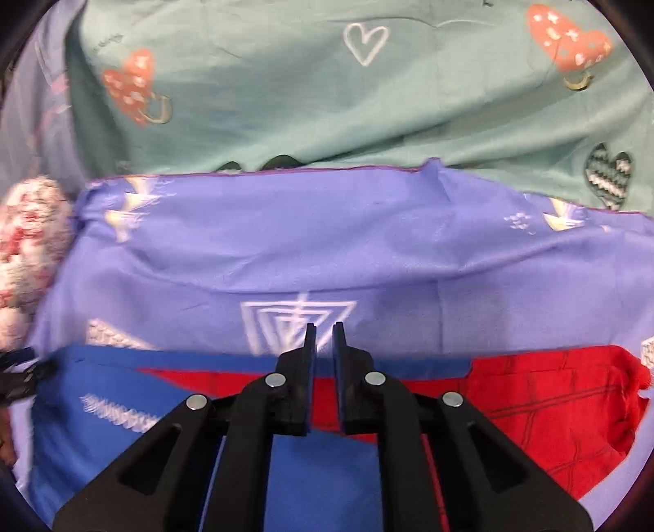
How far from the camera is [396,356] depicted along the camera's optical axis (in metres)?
0.15

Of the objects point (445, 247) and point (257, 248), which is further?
point (257, 248)

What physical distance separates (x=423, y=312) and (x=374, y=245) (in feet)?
0.20

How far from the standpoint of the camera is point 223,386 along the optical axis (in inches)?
5.43

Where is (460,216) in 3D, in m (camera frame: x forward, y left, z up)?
(0.182, -0.111, 0.042)

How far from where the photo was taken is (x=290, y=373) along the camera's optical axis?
0.08 m

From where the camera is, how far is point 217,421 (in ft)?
0.20

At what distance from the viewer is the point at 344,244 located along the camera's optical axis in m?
0.19

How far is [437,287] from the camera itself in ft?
0.55

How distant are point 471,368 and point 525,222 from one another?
0.14m

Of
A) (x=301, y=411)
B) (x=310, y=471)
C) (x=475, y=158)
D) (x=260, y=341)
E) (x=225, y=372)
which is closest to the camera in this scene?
(x=301, y=411)

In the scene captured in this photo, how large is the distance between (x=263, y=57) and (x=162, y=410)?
1.096 feet

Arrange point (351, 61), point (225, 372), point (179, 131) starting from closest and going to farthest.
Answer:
1. point (225, 372)
2. point (351, 61)
3. point (179, 131)

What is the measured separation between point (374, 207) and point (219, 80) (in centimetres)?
23.8

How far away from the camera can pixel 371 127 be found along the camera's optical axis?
0.755ft

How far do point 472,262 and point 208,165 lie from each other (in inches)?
13.97

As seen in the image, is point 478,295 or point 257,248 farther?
point 257,248

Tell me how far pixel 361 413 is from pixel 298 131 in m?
0.28

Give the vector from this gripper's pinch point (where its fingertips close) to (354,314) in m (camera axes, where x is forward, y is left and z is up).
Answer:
(0.040, -0.020, 0.004)

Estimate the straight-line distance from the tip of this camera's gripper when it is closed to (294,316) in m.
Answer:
0.05

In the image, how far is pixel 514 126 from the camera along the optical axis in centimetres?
18.6

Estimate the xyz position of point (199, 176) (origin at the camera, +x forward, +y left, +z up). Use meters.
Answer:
(0.297, 0.168, 0.122)

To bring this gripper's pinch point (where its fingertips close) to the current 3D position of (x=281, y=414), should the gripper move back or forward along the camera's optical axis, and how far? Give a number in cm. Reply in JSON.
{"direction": "back", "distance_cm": 6.4}

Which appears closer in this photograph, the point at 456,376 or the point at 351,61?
the point at 456,376

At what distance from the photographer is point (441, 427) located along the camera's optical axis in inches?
2.18

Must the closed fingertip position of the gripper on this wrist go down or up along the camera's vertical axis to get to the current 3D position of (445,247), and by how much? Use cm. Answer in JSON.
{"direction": "up", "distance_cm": 5.1}

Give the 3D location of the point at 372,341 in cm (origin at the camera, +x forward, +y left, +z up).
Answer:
(15.4, -3.1, -4.7)
